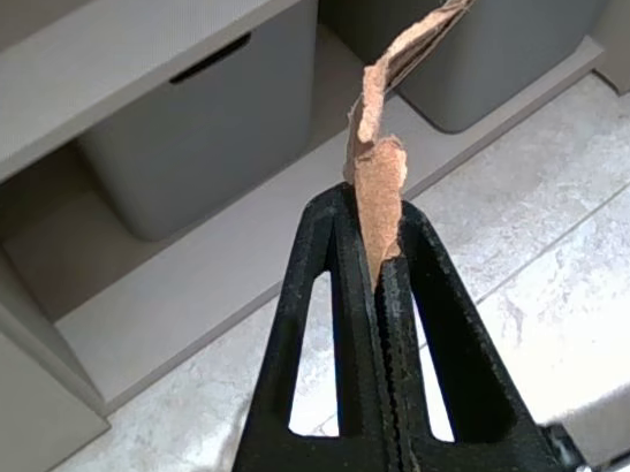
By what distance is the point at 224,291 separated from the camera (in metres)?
0.81

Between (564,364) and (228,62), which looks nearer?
(228,62)

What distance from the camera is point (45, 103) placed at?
1.422 feet

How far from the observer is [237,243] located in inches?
32.87

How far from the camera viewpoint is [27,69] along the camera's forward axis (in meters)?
0.44

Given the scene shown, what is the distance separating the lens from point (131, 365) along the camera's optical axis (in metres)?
0.77

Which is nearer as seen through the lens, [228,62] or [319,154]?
[228,62]

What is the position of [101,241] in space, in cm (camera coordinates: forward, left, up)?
(83.2, 23.7, -0.5)

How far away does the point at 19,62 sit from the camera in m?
0.44

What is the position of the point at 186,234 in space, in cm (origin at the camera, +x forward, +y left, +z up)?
(83.6, 14.4, 0.3)

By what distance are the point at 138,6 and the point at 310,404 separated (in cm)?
47.7

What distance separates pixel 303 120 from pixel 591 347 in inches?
15.60

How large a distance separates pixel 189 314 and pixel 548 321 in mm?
392

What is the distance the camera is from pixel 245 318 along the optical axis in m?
0.83

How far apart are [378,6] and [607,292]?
406mm

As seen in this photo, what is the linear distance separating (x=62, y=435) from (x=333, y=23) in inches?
22.51

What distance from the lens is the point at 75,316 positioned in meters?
0.79

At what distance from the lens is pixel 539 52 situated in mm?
856

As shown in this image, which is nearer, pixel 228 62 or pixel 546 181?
pixel 228 62

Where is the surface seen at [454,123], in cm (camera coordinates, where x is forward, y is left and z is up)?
(87.0, -15.7, 12.9)

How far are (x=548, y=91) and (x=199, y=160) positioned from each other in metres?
0.46
